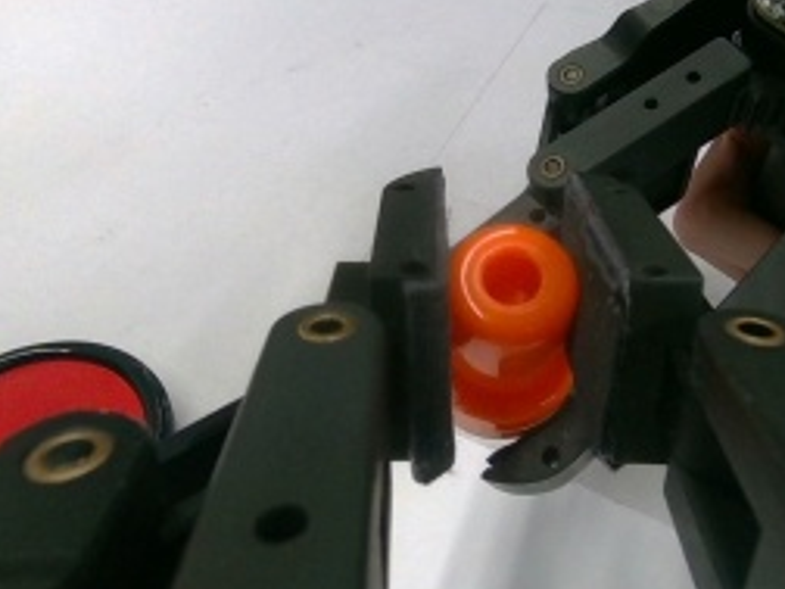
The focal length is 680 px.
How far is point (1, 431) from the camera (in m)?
0.181
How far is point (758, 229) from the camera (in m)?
0.176
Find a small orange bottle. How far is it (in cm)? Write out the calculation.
Pixel: (509, 266)
Endpoints: (515, 225), (515, 434)
Span in pixels = 434 - 225 = 209 px
Real span: about 3.2 cm
Depth = focal length * real span / span in pixels = 680 * 3.2 / 209 = 10.4 cm
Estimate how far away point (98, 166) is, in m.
0.265
